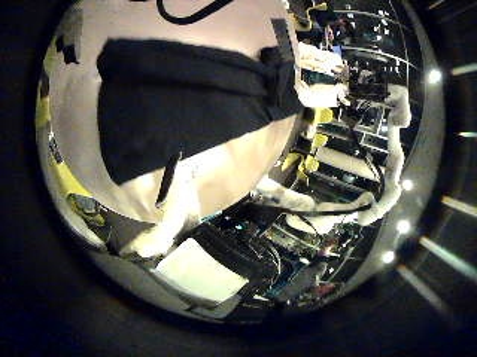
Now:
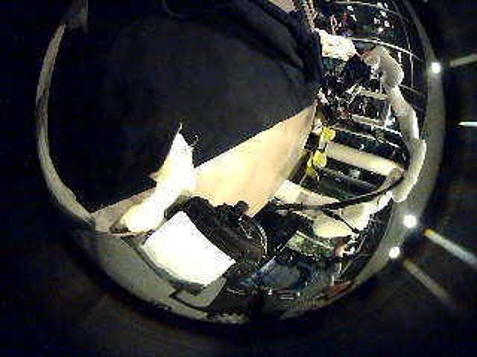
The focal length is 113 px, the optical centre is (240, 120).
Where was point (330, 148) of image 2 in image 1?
[321, 153]
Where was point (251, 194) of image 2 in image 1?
[231, 181]
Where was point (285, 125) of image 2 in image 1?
[257, 135]
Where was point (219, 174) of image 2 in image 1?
[209, 164]
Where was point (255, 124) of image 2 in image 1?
[232, 135]
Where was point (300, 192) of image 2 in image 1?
[277, 188]
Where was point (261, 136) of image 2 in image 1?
[237, 142]
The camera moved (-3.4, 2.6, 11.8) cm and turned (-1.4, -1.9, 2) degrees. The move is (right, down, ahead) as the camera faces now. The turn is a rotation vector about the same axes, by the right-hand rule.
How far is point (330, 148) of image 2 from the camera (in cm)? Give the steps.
Match in image 1: (321, 153)
Lens distortion: too large to triangulate
Depth ≈ 300.8 cm
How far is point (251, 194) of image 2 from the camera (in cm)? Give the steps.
Match in image 1: (231, 181)
Lens distortion: too large to triangulate
Depth ≈ 22.3 cm
